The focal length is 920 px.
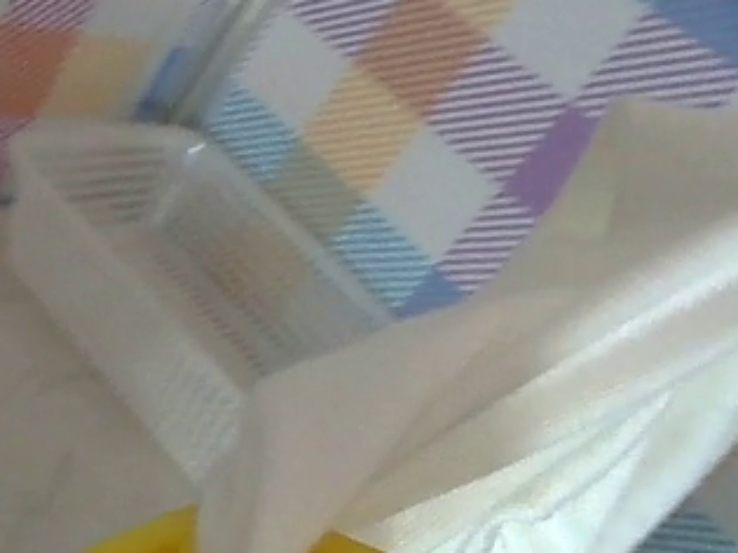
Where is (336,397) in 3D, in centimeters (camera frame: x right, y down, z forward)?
(-0.3, 1.2, 9.3)

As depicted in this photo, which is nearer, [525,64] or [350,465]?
[350,465]

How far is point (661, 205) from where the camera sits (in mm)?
137

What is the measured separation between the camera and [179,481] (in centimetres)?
64.6

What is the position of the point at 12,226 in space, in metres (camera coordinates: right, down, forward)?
(-0.274, -0.038, 0.679)

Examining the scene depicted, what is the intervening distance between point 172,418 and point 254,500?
0.578 m

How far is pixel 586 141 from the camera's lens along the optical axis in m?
0.746

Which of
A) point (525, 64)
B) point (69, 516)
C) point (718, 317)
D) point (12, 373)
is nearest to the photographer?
point (718, 317)

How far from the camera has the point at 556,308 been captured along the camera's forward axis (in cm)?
10.8

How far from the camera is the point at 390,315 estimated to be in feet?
2.699

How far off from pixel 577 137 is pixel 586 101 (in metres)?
0.028

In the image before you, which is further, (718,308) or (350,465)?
(718,308)

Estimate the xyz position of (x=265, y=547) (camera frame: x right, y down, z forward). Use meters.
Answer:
(-0.009, 0.023, 0.081)

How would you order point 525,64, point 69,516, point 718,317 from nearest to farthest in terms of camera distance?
point 718,317
point 69,516
point 525,64

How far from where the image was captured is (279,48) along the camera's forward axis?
33.56 inches

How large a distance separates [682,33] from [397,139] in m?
0.239

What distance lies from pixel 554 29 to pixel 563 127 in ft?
0.256

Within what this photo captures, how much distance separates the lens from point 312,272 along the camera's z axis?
83.0cm

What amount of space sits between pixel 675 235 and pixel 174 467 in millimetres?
577

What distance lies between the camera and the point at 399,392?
9.5 centimetres

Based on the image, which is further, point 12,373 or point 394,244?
point 394,244

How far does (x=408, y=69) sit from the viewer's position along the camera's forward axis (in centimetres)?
80.2

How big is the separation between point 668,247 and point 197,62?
0.790 meters
